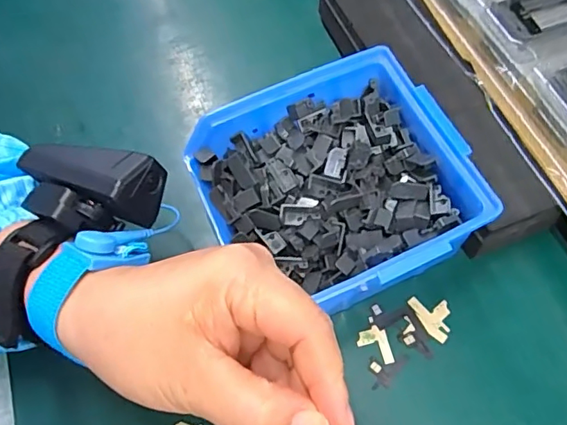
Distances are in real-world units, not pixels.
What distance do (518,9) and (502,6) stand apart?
0.035 ft

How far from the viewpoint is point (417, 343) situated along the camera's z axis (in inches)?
11.03

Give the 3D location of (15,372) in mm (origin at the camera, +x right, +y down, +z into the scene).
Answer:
(-144, 86, 278)

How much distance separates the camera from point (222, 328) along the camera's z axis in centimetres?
18.6

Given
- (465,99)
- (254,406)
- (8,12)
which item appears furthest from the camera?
(8,12)

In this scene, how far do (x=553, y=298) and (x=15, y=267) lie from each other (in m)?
0.28

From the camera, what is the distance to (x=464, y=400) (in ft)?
0.87

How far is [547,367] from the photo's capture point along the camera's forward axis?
270 mm

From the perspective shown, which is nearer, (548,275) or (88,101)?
(548,275)

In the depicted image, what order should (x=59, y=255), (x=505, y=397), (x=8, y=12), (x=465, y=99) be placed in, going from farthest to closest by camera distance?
(x=8, y=12)
(x=465, y=99)
(x=505, y=397)
(x=59, y=255)

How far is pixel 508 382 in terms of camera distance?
0.884 ft

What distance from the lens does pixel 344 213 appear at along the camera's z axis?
28.2 cm

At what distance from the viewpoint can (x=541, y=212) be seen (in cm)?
27.6

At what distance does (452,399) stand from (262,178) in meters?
0.16

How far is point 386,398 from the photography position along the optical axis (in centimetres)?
27.1

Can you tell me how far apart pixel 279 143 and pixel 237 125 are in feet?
0.09

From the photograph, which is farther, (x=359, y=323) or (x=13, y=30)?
(x=13, y=30)

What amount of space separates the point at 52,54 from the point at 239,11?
0.491ft

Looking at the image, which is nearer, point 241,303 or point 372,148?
point 241,303

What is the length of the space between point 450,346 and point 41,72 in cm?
35.2

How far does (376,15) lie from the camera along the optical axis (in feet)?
1.12

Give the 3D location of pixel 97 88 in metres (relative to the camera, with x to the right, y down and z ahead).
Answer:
(-0.139, -0.093, 0.386)

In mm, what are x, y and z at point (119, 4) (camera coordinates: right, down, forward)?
(-132, -168, 414)
